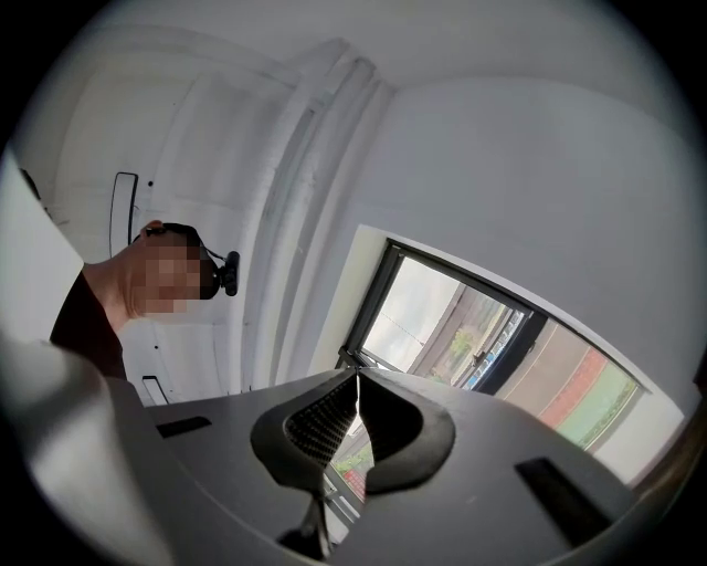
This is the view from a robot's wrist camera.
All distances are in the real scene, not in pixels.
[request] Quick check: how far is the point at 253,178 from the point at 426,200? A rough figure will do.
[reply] 32 in
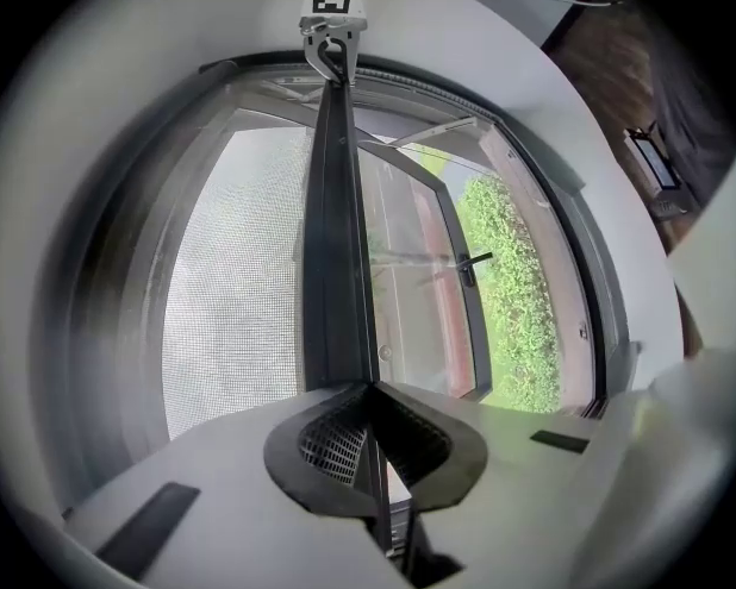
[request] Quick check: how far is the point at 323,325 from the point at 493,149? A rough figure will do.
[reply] 29 in
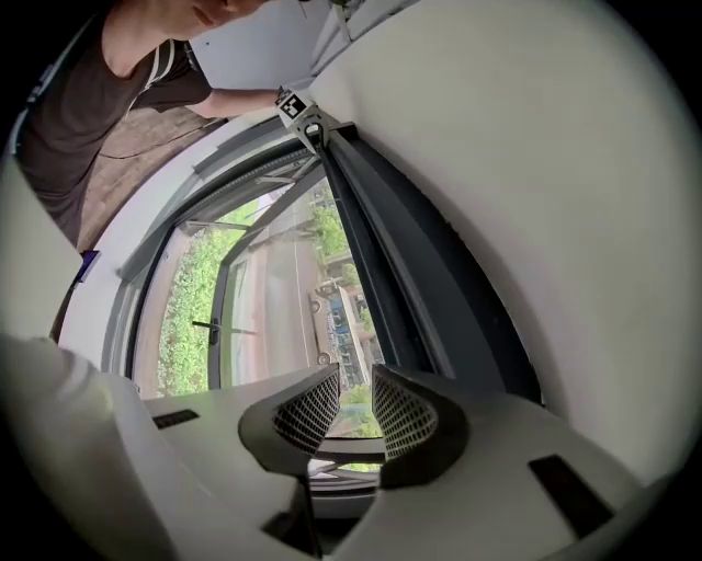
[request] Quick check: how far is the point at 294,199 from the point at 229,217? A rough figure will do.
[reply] 12 in
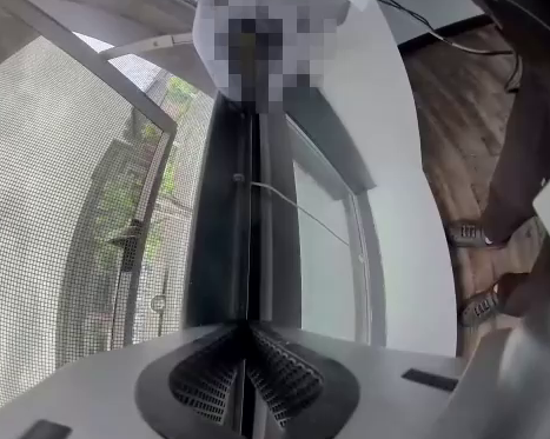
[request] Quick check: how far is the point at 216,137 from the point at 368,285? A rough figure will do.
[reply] 35 in
